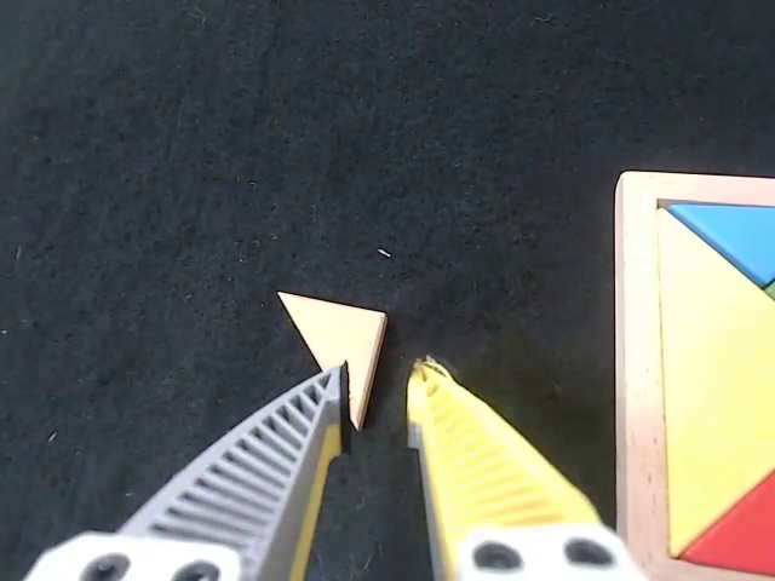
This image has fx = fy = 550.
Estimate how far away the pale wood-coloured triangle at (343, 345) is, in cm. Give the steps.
True size ≈ 2.4 cm
Endpoints: (317, 361), (387, 321)
Size in the image = √((387 - 317)² + (361 - 321)²) = 81 px
Distance from the camera = focal length × true size / size in the image = 550 × 2.4 / 81 = 16.3 cm
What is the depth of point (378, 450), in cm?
15.6
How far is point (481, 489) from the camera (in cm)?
9.6
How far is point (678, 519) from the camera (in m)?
0.136
